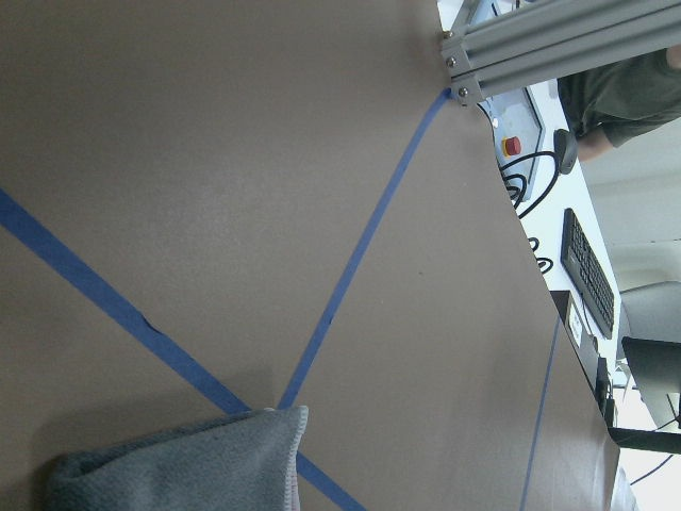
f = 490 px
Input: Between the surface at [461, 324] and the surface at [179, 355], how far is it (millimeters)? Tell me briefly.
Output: Roughly 297 millimeters.
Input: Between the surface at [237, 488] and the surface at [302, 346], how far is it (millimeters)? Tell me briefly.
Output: Roughly 89 millimeters.
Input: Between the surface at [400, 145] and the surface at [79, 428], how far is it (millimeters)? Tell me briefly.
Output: Roughly 303 millimeters.
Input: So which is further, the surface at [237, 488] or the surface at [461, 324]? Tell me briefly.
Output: The more distant is the surface at [461, 324].
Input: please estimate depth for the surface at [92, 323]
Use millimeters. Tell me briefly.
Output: The camera is 208 millimeters from the surface at [92, 323].
